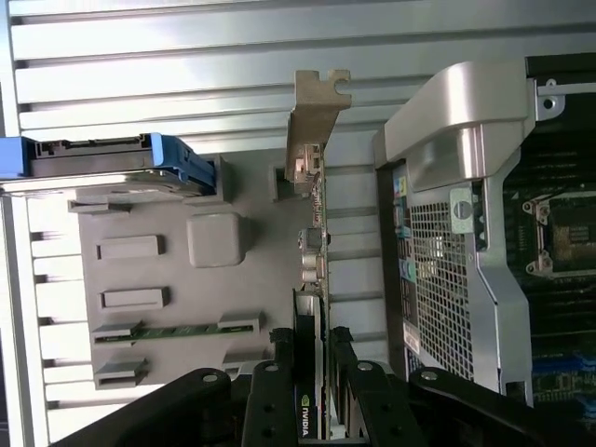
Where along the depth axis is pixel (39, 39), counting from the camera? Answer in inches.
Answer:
It's about 13.3 in away.
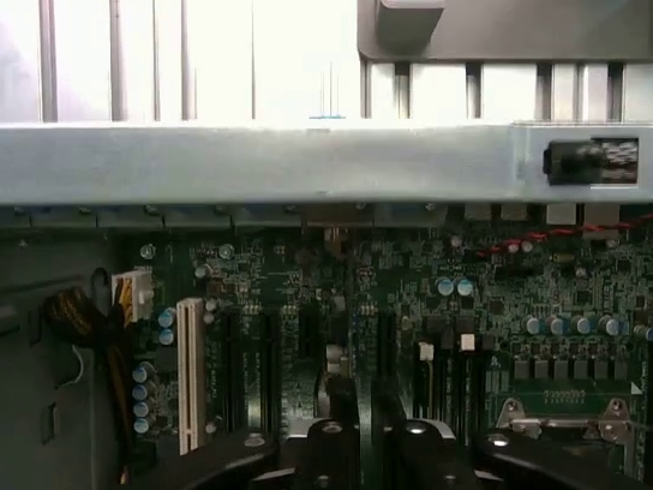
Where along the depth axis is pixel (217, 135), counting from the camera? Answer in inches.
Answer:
It's about 3.8 in away.
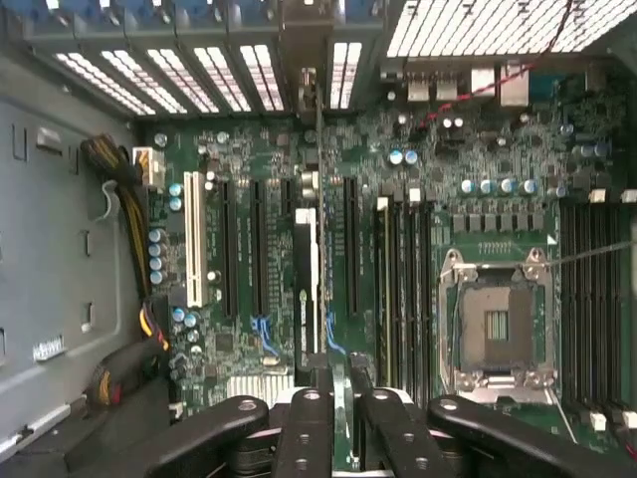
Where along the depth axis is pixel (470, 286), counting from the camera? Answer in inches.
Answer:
It's about 10.2 in away.
